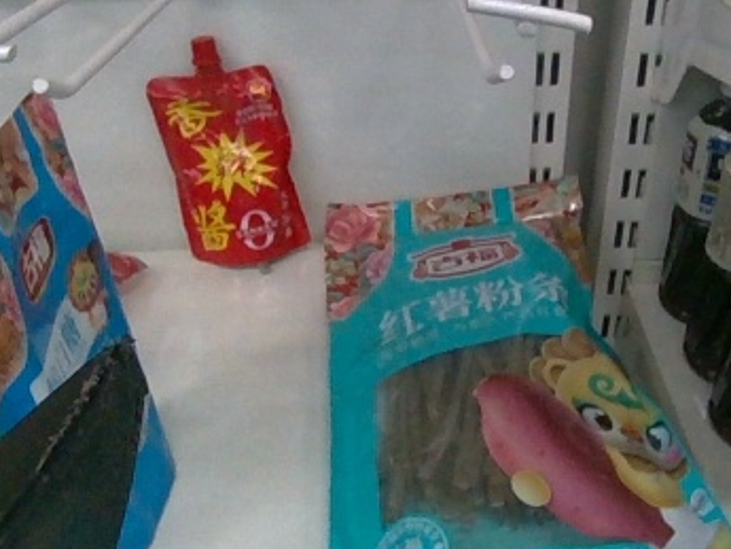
Q: How far off are the gripper fingertips from the teal snack bag near x=530, y=526?
[a] 34.0 cm
[b] 17.2 cm
[c] 4.4 cm
[d] 8.7 cm
A: [a]
